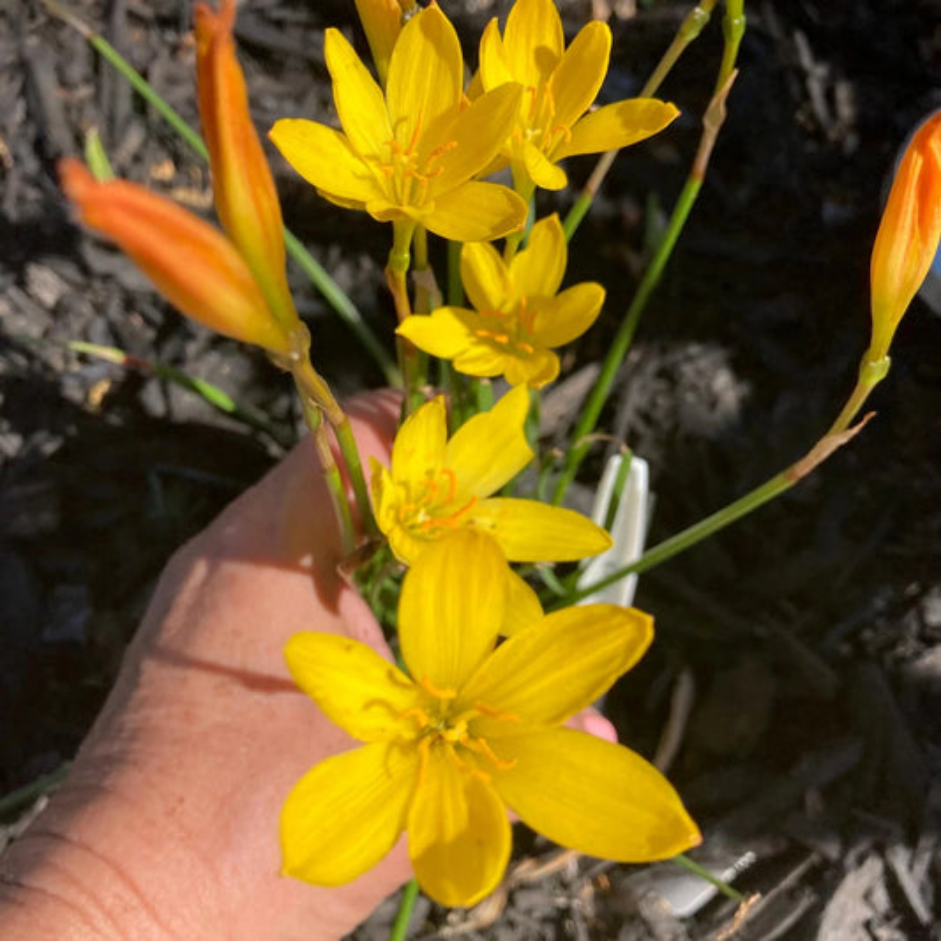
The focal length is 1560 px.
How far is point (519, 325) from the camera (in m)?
0.351
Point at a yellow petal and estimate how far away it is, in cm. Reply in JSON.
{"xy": [594, 797], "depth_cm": 28.0}
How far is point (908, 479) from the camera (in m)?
0.481
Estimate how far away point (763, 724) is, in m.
0.449
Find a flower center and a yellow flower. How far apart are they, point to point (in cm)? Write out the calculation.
Flower center: pixel (456, 731), depth ≈ 29.1 cm
Yellow flower: pixel (472, 740), depth ≈ 29.4 cm
Difference in the image plane ≈ 0.4 cm
Depth difference = 29.4 - 29.1 = 0.3 cm
Distance = √(difference in the image plane² + depth difference²) = √(0.4² + 0.3²) = 0.5 cm
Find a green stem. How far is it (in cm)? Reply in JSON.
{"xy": [645, 292], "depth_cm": 35.6}
